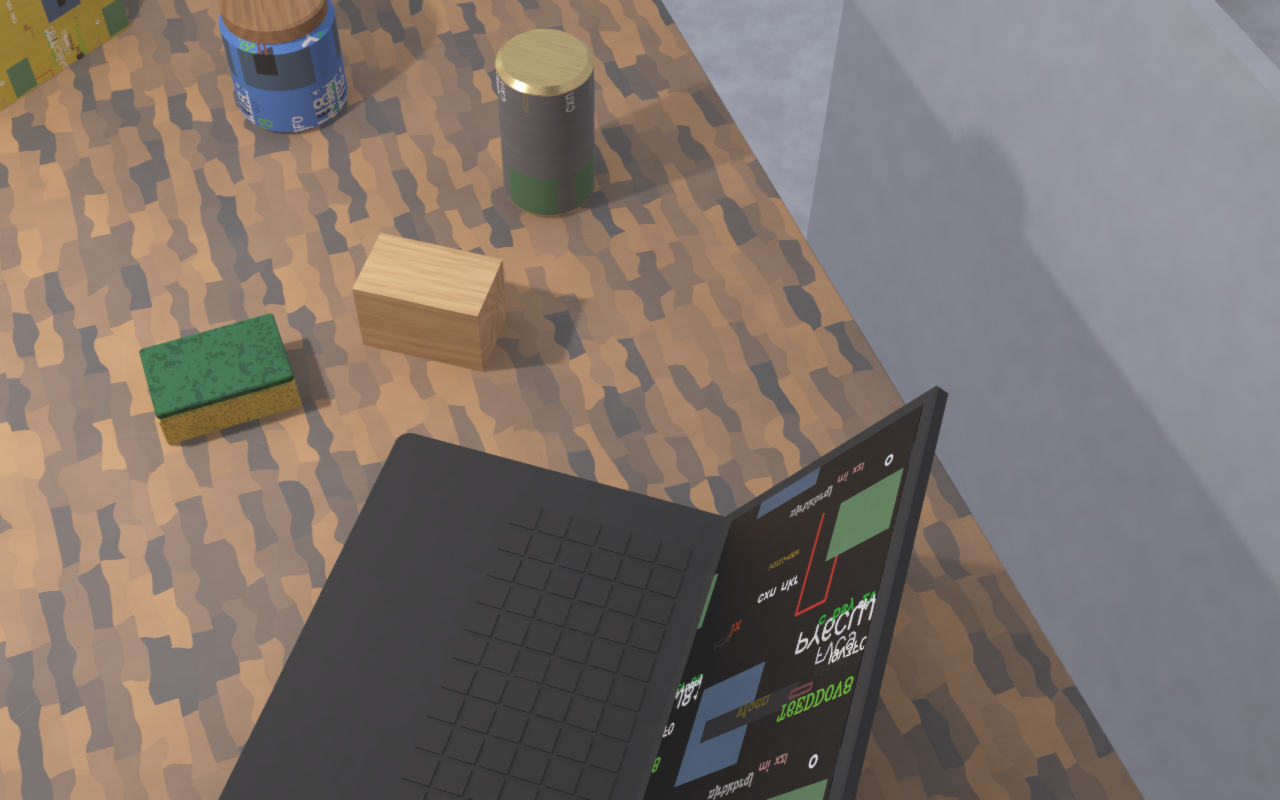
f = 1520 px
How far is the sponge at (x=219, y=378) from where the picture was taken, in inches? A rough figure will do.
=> 38 in
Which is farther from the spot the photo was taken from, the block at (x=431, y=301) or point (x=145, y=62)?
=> point (x=145, y=62)
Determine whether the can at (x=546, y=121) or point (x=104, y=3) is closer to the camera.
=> the can at (x=546, y=121)
